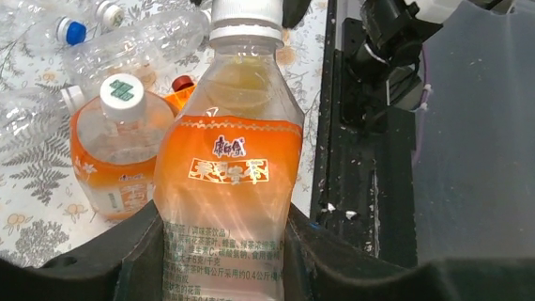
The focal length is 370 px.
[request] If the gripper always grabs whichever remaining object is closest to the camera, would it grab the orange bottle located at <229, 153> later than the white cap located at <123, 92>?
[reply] no
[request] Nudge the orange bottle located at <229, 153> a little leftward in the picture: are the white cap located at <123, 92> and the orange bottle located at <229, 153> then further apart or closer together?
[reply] closer together
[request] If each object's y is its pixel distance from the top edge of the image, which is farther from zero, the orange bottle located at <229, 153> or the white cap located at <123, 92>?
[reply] the orange bottle
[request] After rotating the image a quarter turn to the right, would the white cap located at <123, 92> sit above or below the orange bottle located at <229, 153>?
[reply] above
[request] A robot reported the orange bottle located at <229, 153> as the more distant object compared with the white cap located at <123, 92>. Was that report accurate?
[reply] no
